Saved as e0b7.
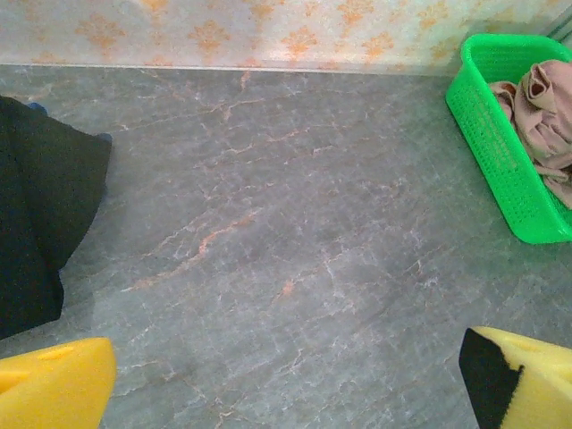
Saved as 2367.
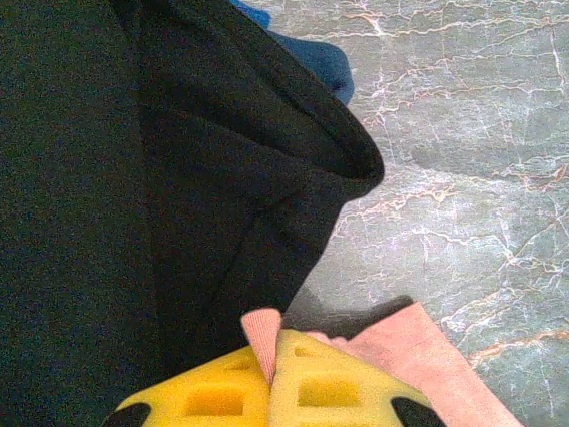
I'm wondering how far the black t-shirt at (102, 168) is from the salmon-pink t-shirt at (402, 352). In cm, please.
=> The direct distance between the salmon-pink t-shirt at (402, 352) and the black t-shirt at (102, 168) works out to 18.2 cm.
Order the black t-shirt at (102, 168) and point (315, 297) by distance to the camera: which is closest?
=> Of the black t-shirt at (102, 168) and point (315, 297), the lower depth value goes to the black t-shirt at (102, 168).
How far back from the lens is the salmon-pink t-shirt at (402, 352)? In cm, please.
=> The salmon-pink t-shirt at (402, 352) appears at a camera distance of 21.2 cm.
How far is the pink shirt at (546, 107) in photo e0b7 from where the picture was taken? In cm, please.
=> The camera's distance to the pink shirt at (546, 107) in photo e0b7 comes out to 54.5 cm.
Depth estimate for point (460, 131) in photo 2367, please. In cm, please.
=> Looking through the camera, point (460, 131) in photo 2367 is about 21.3 cm away.
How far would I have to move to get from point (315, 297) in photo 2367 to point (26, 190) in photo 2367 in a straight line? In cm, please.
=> From point (315, 297) in photo 2367 to point (26, 190) in photo 2367 it is 15.2 cm.
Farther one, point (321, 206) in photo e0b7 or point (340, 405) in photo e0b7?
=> Of point (321, 206) in photo e0b7 and point (340, 405) in photo e0b7, the one farther from the camera is point (321, 206) in photo e0b7.
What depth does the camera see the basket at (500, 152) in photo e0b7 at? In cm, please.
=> Judging by eye, the basket at (500, 152) in photo e0b7 is 52.6 cm from the camera.
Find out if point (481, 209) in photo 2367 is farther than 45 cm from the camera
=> No
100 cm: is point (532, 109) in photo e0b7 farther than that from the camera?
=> No
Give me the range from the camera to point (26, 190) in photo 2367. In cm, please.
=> The range from the camera to point (26, 190) in photo 2367 is 8.4 cm.
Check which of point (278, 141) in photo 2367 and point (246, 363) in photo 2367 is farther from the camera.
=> Out of point (278, 141) in photo 2367 and point (246, 363) in photo 2367, the one further from the camera is point (278, 141) in photo 2367.
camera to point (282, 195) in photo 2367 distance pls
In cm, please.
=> Along the camera's viewing axis, point (282, 195) in photo 2367 is 13.3 cm out.
